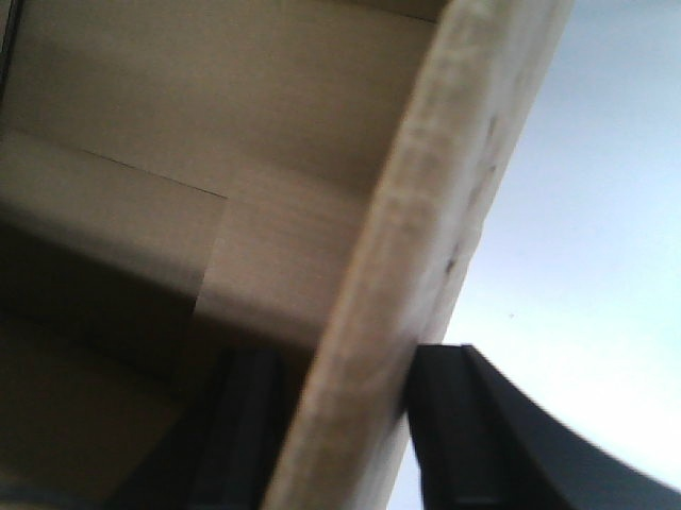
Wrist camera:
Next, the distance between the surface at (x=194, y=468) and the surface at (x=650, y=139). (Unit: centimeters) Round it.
55
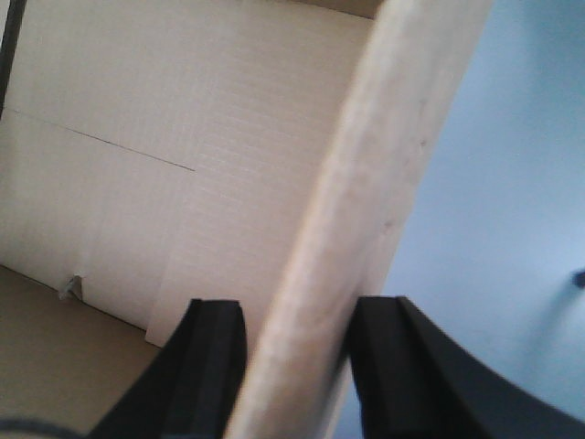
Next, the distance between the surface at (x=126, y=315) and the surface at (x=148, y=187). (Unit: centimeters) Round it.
10
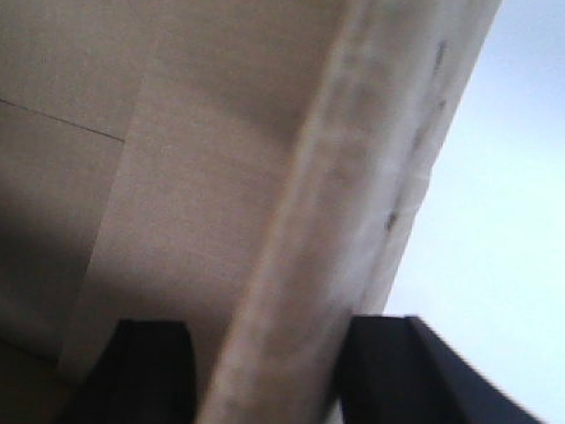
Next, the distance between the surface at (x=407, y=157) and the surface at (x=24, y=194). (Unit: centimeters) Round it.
28
